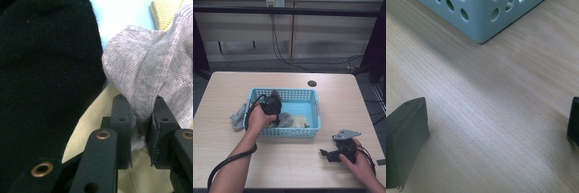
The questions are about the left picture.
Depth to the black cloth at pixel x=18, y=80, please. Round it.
It's roughly 10 centimeters from the lens.
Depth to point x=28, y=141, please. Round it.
It's roughly 11 centimeters from the lens.
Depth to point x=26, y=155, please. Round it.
It's roughly 11 centimeters from the lens.
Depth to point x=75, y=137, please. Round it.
It's roughly 11 centimeters from the lens.
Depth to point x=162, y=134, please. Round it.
It's roughly 7 centimeters from the lens.
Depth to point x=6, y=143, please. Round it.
It's roughly 10 centimeters from the lens.
